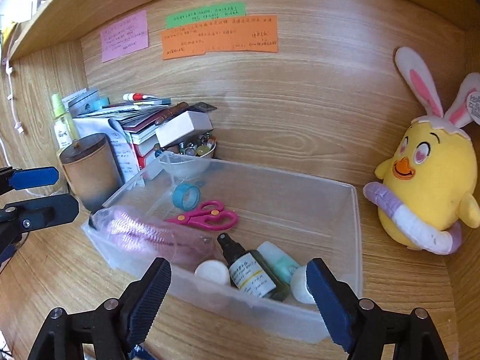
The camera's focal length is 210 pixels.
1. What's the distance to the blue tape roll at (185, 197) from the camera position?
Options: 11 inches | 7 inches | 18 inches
11 inches
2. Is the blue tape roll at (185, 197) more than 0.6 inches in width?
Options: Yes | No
Yes
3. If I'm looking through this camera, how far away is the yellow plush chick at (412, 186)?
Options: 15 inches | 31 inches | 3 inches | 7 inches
7 inches
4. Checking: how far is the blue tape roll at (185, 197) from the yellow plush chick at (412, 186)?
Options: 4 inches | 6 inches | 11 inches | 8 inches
11 inches
